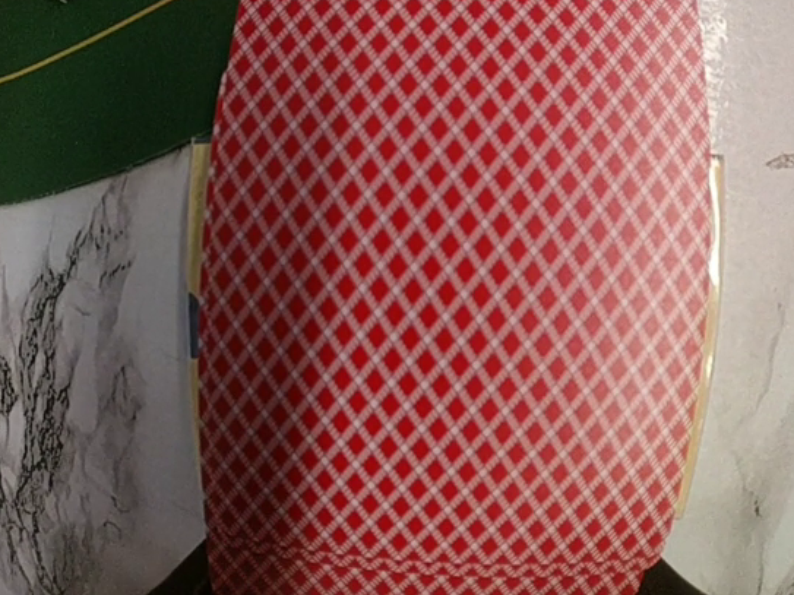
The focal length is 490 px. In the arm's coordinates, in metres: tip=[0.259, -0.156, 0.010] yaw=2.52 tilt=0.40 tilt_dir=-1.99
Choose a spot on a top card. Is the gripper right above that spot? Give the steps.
Top card: pixel (456, 259)
Spot straight below the gripper: (421, 514)
Gap right in the image: about 0.008 m
Gap up in the image: about 0.056 m
Image right, in the arm's axes = (cos(yaw), sin(yaw)) = (cos(2.52), sin(2.52)) = (-0.813, 0.582)
Image up, in the arm's axes = (-sin(yaw), cos(yaw)) = (-0.582, -0.813)
Move = gap right * image right + gap up * image up = 0.008 * (-0.813, 0.582) + 0.056 * (-0.582, -0.813) = (-0.039, -0.041) m
New position = tip + move = (0.259, -0.156) + (-0.039, -0.041) = (0.220, -0.197) m
Length of the move = sqrt((-0.039)^2 + (-0.041)^2) = 0.057 m
Lined up (within 0.02 m)? 0.057 >= 0.02, so no
